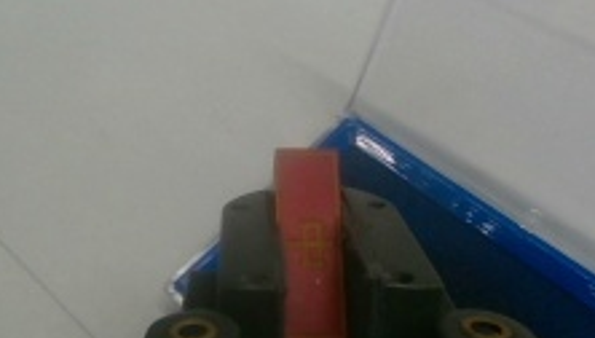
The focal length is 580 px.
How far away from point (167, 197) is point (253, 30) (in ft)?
0.279

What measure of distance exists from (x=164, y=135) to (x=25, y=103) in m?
0.061

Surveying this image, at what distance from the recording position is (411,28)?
247 mm

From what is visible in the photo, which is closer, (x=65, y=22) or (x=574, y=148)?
(x=574, y=148)

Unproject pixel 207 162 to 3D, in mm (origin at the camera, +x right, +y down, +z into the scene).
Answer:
(-33, -2, 210)

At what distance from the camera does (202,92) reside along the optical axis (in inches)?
8.98

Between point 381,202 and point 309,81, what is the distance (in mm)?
133

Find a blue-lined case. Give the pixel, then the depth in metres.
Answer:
(542,288), 0.170 metres

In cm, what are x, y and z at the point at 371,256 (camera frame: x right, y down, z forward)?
(1.0, 1.2, 8.3)

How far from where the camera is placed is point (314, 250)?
0.094 meters

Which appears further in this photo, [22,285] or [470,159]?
[470,159]

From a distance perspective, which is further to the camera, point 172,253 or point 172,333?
point 172,253

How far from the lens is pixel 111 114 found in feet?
0.728

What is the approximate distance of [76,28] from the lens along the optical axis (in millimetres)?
248

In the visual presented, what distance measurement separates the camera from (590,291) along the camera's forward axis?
0.166 meters

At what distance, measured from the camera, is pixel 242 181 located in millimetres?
206

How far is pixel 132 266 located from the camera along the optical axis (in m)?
0.187

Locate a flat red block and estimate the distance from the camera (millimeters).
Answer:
(309, 248), 94 millimeters
